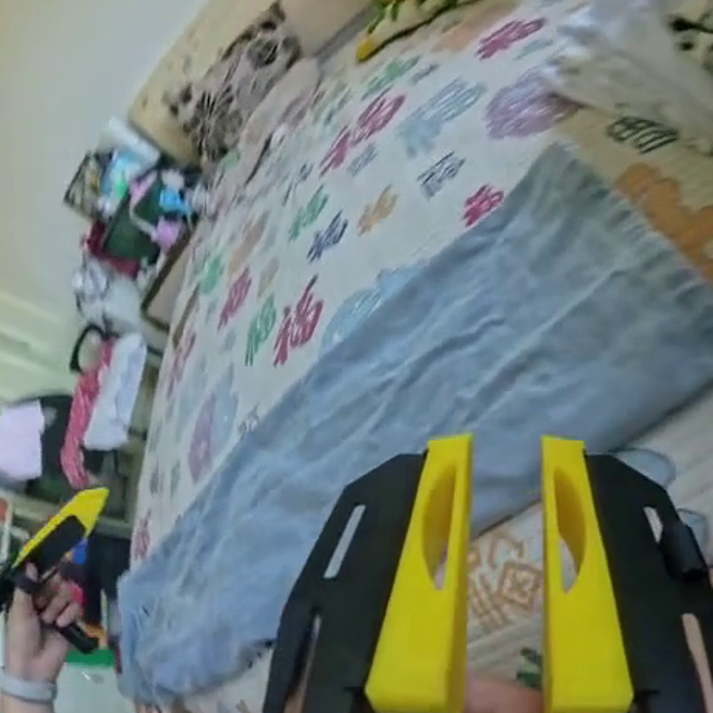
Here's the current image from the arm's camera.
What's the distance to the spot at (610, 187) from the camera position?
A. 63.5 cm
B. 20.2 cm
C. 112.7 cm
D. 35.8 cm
D
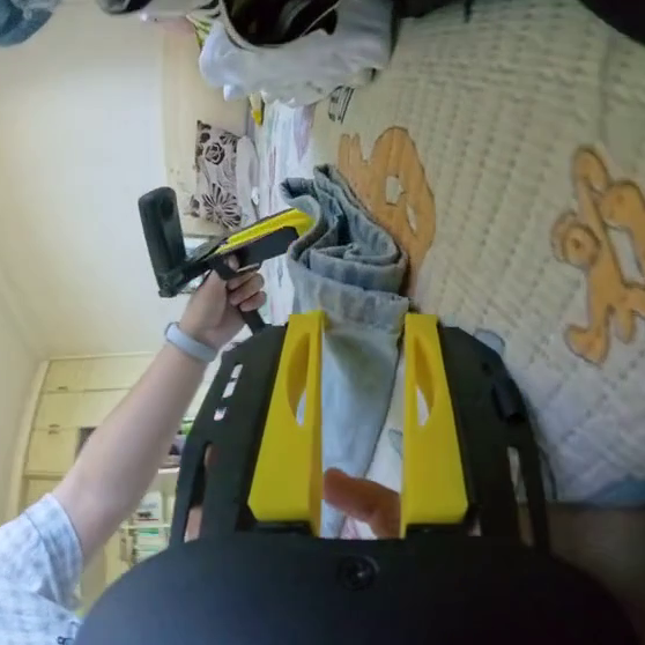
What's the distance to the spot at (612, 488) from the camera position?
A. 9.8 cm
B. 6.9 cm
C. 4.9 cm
A
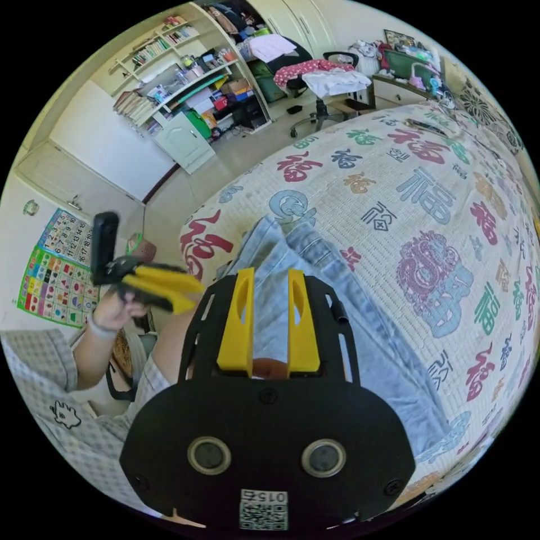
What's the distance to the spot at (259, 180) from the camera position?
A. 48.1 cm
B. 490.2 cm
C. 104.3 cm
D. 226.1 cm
A
